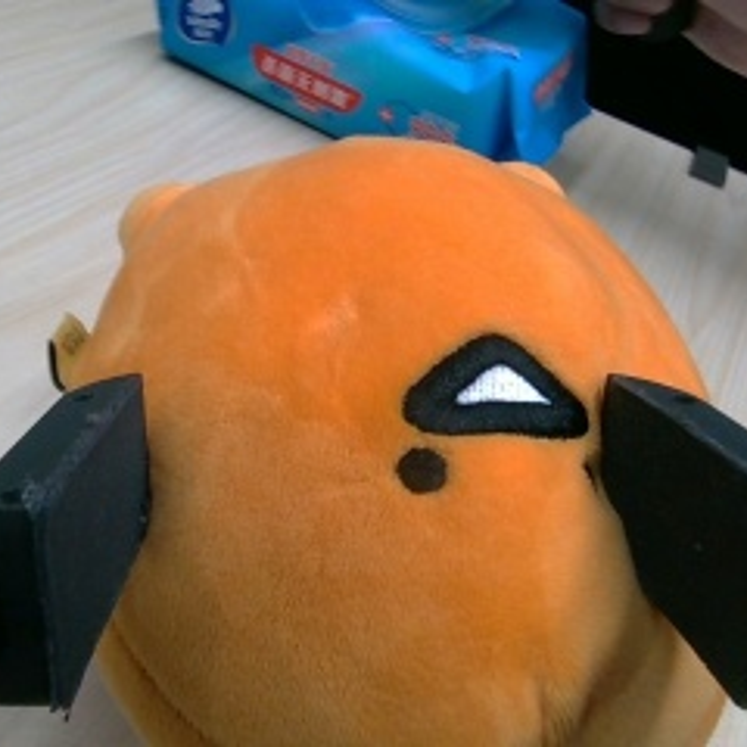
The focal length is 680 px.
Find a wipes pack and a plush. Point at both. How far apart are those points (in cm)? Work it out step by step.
Wipes pack: pixel (459, 73), depth: about 28.4 cm
Plush: pixel (371, 315), depth: about 8.9 cm
Offset across the image: about 13.1 cm
Depth offset = 28.4 - 8.9 = 19.5 cm
Straight-line distance = sqrt(offset across the image^2 + depth offset^2) = sqrt(13.1^2 + 19.5^2) = 23.5 cm
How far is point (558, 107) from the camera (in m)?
0.325
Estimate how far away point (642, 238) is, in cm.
32.7
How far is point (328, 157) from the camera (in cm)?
10.5
